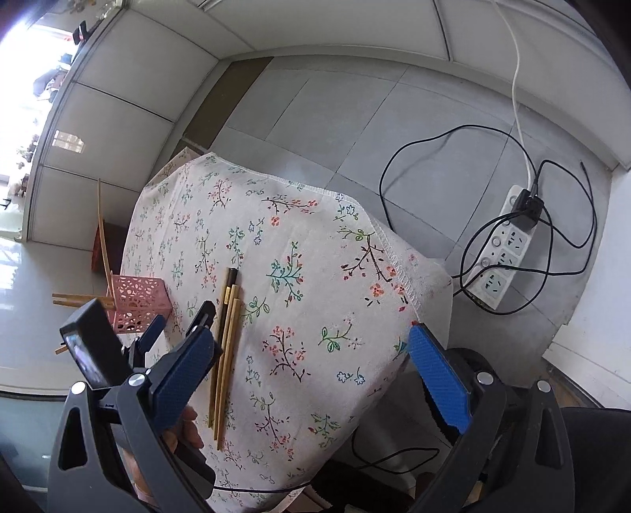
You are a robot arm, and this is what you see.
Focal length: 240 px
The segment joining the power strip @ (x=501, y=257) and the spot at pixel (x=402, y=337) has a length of 279 millimeters.
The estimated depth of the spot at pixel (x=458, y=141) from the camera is 374 millimeters.
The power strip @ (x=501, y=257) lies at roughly 301 millimeters from the camera.
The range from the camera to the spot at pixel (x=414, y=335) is 106 millimeters.
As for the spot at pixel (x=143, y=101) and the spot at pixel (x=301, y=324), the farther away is the spot at pixel (x=143, y=101).
